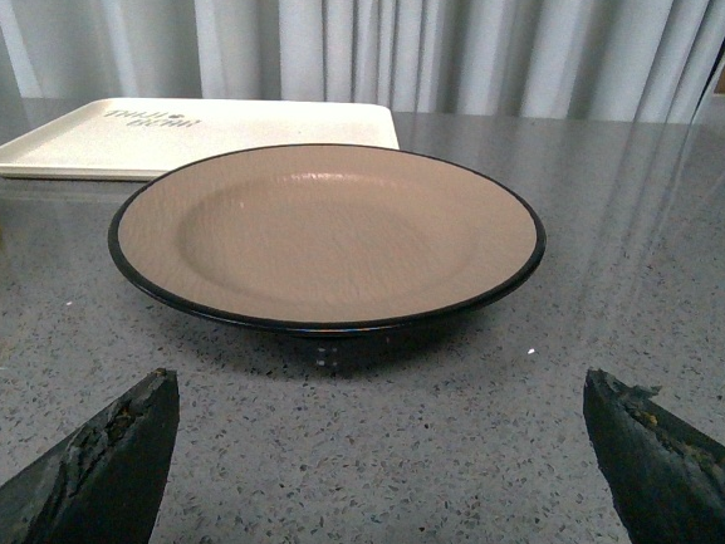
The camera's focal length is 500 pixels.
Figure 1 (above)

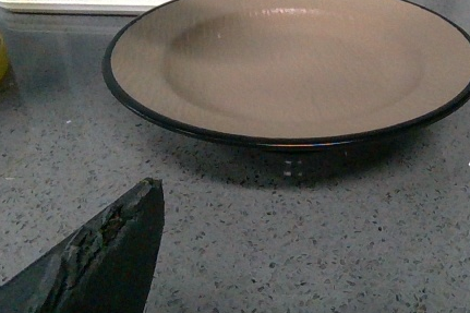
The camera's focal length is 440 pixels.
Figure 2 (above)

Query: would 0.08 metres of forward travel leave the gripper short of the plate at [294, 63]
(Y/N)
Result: Y
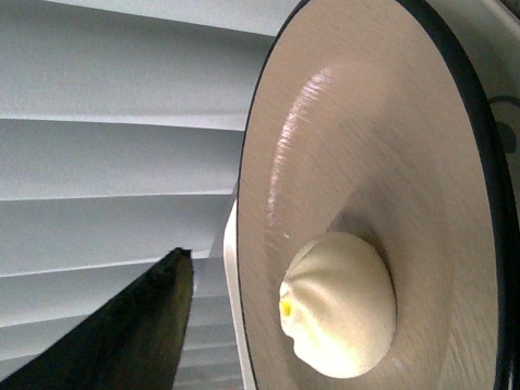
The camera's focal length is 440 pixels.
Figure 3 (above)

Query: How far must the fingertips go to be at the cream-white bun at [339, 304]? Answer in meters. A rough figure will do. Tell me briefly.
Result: Roughly 0.07 metres.
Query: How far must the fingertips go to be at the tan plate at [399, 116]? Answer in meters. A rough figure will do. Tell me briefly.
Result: About 0.08 metres.
